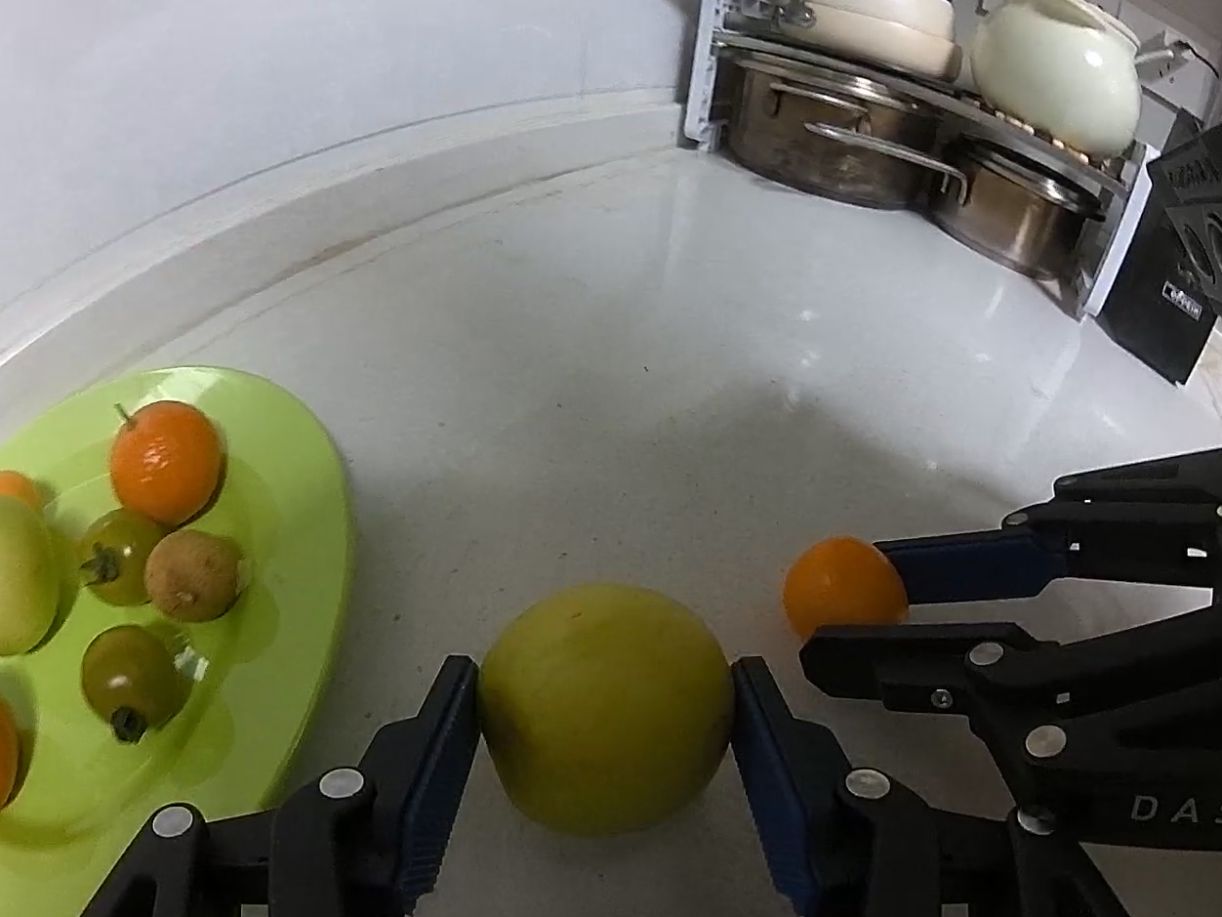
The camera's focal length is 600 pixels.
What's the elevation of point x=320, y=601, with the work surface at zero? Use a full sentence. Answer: Point x=320, y=601 is 0.018 metres above the work surface.
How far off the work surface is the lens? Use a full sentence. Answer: The lens's height over the work surface is 0.139 metres.
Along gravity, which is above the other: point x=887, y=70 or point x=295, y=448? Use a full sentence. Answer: Of point x=887, y=70 and point x=295, y=448, point x=887, y=70 is higher.
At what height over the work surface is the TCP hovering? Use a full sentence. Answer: The fingertips are 0.018 metres off the work surface.
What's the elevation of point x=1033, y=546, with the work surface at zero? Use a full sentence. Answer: Measured up from the work surface, point x=1033, y=546 is at 0.052 metres.
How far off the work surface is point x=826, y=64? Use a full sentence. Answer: Measured up from the work surface, point x=826, y=64 is at 0.121 metres.
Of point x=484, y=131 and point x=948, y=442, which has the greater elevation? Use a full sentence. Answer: The one that's higher is point x=484, y=131.
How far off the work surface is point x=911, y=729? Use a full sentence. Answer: Point x=911, y=729 is 0.000 metres above the work surface.
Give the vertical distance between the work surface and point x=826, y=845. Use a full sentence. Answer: Relative to the work surface, the height of point x=826, y=845 is 0.063 metres.
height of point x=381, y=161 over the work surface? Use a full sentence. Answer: Measured up from the work surface, point x=381, y=161 is at 0.046 metres.
